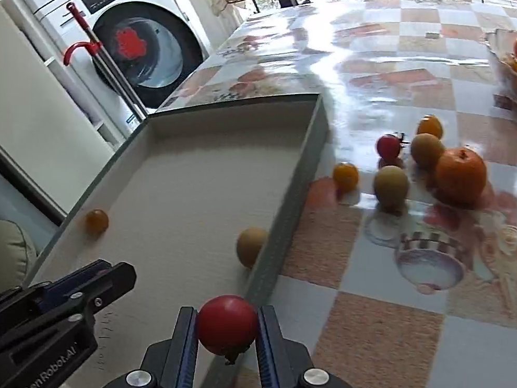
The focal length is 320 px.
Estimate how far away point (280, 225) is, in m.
0.190
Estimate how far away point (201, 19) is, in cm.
147.6
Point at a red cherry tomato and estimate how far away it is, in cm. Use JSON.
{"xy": [227, 319], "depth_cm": 10.4}
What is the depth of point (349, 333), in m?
0.162
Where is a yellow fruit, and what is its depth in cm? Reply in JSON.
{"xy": [425, 149], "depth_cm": 18.8}
